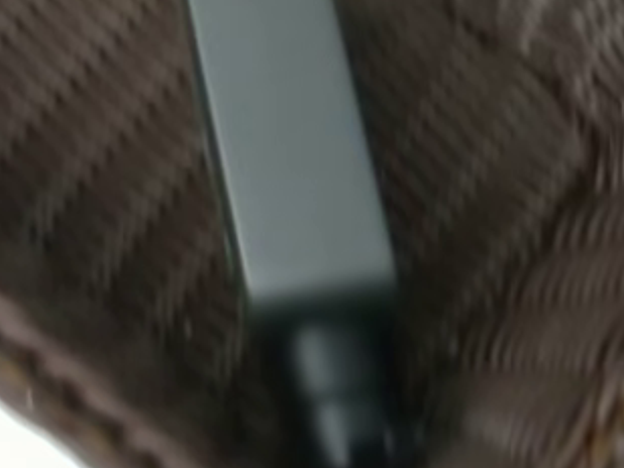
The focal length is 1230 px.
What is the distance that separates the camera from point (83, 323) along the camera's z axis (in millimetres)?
305

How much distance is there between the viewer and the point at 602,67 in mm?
342

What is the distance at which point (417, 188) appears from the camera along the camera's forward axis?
347 mm

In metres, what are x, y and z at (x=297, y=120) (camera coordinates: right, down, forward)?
(-0.003, -0.025, 0.275)

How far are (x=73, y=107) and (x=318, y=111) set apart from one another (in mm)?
97

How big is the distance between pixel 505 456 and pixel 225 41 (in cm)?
11.1

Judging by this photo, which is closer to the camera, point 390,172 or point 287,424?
point 287,424

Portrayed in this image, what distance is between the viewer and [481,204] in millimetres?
346

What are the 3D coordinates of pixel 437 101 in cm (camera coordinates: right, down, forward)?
(3.6, -3.8, 35.4)

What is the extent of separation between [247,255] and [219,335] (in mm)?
66

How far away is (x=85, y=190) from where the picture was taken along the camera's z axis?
34.0 cm

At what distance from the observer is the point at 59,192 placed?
33.9 cm

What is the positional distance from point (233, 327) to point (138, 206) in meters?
0.043

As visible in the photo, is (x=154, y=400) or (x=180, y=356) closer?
(x=154, y=400)

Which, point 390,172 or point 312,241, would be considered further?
point 390,172

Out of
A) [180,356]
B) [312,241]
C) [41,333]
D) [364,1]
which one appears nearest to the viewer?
[41,333]

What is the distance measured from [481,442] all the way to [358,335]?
3.6cm

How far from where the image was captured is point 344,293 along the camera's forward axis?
265 millimetres

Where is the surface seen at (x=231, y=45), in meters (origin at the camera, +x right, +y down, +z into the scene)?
(-0.018, -0.042, 0.280)

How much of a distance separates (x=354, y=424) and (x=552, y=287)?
7.6 cm

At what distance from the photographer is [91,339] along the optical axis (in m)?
0.292

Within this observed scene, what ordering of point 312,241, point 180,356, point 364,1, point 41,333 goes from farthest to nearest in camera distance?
point 364,1
point 180,356
point 312,241
point 41,333

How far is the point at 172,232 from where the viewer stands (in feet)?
1.108
